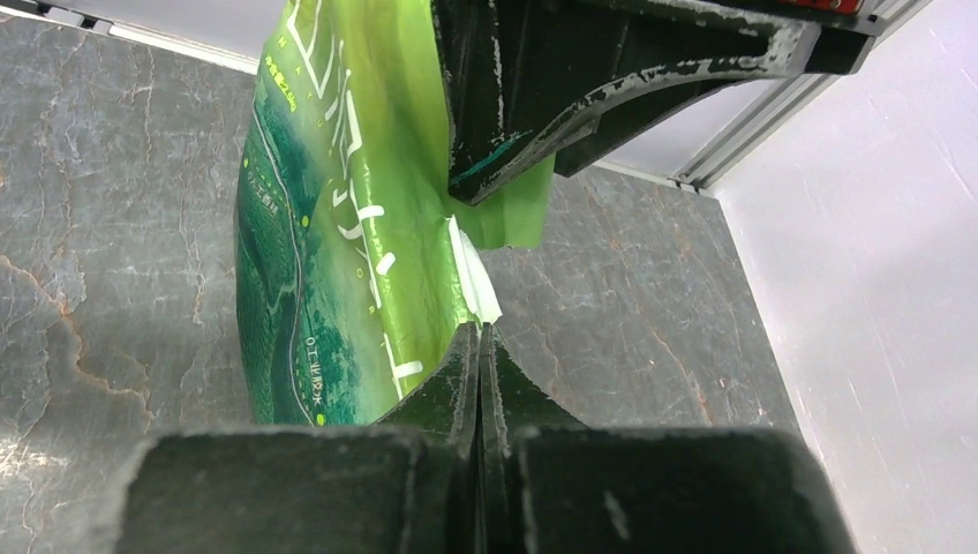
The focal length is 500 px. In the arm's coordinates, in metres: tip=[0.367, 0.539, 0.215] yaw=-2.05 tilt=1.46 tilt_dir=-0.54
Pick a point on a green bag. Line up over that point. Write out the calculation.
Green bag: pixel (365, 279)
Spot straight below the gripper: (342, 465)
Offset right in the image ≈ -0.035 m, ignoring height (the point only appears right of the landing spot because of the viewpoint)
Offset up in the image ≈ 0.017 m
Image right, in the arm's axes = (cos(yaw), sin(yaw)) = (cos(-2.05), sin(-2.05)) = (-0.461, -0.887)
Image up, in the arm's axes = (-sin(yaw), cos(yaw)) = (0.887, -0.461)
Move = offset right × image right + offset up × image up = -0.035 × (-0.461, -0.887) + 0.017 × (0.887, -0.461) = (0.031, 0.023) m
Target = tip + move = (0.367, 0.539) + (0.031, 0.023) = (0.398, 0.562) m
Distance to move = √(0.031² + 0.023²) = 0.039 m
Lined up before moving (within 0.02 m)? 0.039 ≥ 0.02, so no
